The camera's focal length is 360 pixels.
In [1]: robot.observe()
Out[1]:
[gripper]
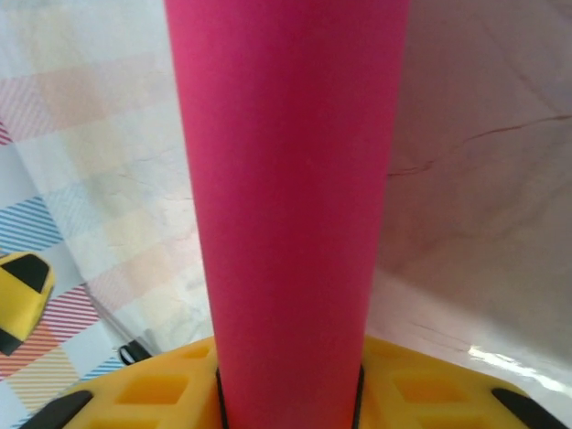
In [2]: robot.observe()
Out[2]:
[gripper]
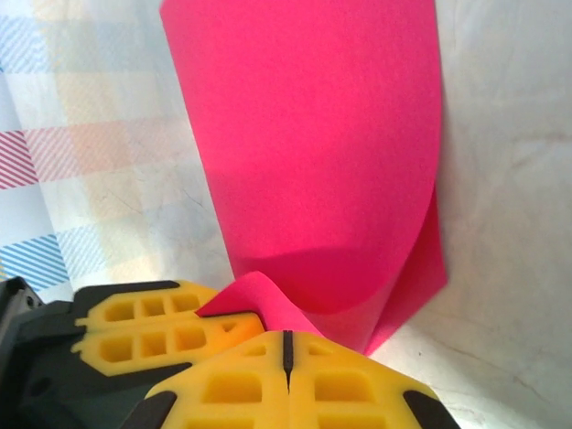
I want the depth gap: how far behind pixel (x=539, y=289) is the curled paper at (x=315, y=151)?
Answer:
about 0.034 m
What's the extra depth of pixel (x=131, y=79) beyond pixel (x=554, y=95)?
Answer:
about 0.125 m
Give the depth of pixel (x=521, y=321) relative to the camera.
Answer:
about 0.073 m
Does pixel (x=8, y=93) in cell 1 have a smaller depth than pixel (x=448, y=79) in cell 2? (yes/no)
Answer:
no
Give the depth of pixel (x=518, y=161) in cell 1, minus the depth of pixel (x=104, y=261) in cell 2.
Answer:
-0.272 m
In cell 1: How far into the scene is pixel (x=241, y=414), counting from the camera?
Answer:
about 0.069 m
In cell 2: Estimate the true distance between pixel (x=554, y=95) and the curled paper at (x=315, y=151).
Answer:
about 0.056 m
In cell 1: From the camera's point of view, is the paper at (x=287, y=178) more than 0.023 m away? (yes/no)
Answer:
yes
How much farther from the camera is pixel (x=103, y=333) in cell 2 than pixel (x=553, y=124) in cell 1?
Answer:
0.058 m
